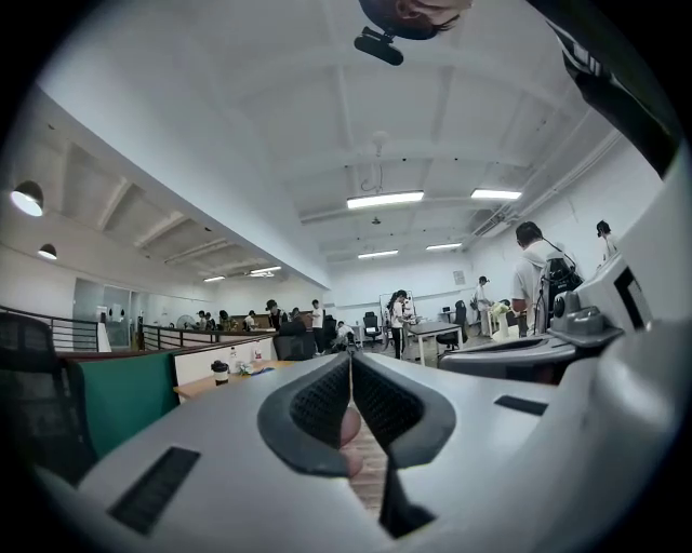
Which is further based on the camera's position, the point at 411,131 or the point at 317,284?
the point at 317,284

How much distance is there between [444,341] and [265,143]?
4576mm

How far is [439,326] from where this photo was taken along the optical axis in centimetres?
255.3

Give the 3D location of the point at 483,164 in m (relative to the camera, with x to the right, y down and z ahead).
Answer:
(2.723, -2.216, 2.307)

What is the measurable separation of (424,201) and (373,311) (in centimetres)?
369.9

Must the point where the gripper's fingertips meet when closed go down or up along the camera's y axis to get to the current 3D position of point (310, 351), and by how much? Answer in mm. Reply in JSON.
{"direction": "down", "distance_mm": 886}

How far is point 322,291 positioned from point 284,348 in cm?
376.8

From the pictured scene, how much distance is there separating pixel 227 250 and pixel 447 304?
7399 millimetres

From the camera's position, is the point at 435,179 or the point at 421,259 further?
the point at 421,259

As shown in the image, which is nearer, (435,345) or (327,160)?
(327,160)

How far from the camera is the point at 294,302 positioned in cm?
530.5

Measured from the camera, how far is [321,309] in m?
4.942

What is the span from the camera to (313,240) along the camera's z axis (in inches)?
170.26

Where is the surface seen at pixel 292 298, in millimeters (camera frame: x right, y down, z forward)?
(-1852, 789, 5338)

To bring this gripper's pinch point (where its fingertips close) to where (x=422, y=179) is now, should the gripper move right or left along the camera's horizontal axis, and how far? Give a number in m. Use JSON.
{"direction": "right", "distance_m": 1.496}

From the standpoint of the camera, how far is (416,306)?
17.481 feet

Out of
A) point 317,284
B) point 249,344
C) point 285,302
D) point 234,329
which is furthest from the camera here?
point 285,302

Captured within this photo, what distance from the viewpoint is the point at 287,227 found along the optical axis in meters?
2.859

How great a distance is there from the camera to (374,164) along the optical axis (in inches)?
97.95

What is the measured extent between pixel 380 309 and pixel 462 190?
13.749 ft

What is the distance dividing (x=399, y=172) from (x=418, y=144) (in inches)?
25.38

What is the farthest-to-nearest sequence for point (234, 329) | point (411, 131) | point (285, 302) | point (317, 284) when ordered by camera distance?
point (285, 302)
point (317, 284)
point (234, 329)
point (411, 131)

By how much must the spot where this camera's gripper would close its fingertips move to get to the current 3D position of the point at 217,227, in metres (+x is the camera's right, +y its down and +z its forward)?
(-1.311, -0.540, 1.251)

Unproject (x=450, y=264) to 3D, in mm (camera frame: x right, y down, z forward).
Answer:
(3814, -421, 5461)

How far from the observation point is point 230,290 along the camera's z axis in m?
5.309

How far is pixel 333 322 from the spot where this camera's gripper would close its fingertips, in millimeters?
5348

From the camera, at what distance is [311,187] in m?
2.848
